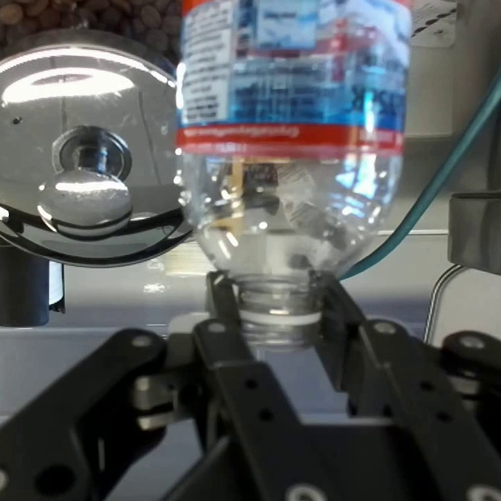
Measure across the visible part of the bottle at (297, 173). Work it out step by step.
Real span: about 6.3 cm
Opposite edges: (177, 172), (399, 175)
Span in pixels = sqrt((399 - 177)^2 + (175 - 172)^2) = 222 px
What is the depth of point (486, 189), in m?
0.303
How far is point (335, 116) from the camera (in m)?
0.129
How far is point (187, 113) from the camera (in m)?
0.146
